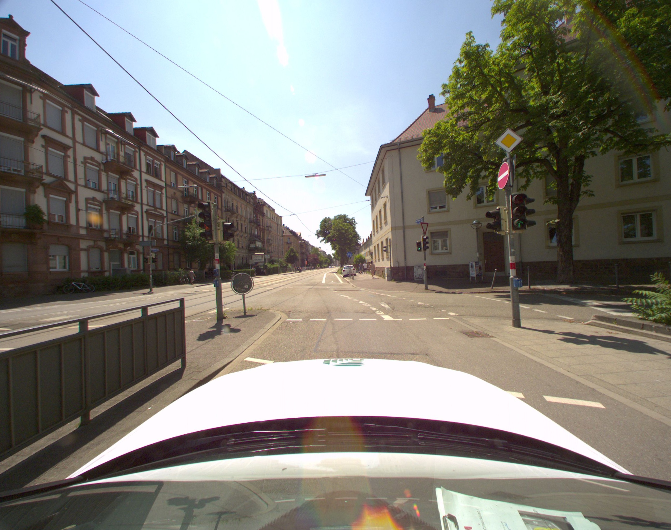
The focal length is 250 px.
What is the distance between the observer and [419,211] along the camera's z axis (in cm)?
1869

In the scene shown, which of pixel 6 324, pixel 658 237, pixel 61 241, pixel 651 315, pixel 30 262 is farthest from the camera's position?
pixel 61 241

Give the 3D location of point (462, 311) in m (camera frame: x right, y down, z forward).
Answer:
(3.77, 1.47, 7.76)

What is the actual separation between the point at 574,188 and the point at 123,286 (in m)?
32.2

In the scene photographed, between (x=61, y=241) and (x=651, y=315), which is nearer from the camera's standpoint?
(x=651, y=315)

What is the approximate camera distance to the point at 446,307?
848 centimetres

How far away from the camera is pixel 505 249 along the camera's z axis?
662 inches

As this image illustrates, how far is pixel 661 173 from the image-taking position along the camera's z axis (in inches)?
495

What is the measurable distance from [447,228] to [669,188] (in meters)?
10.3

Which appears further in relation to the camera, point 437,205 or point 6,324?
point 437,205

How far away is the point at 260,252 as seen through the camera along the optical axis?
60747 mm

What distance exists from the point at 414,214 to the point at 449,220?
2487 mm

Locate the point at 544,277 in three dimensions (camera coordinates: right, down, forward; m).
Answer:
(12.10, 0.84, 14.90)

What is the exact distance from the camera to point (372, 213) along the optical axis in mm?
30570

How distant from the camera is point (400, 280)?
18.8 metres

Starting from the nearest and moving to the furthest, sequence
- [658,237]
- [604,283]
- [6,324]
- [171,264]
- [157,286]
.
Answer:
[6,324], [604,283], [658,237], [157,286], [171,264]

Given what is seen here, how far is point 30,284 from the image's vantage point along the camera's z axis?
58.5ft

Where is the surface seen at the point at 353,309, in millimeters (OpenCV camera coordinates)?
(447, 1543, 8610)

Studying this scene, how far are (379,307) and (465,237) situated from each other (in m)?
11.7

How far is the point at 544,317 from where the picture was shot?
6568 mm

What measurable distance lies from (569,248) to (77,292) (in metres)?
32.6

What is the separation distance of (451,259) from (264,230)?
2457 inches

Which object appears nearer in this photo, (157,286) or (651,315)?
(651,315)
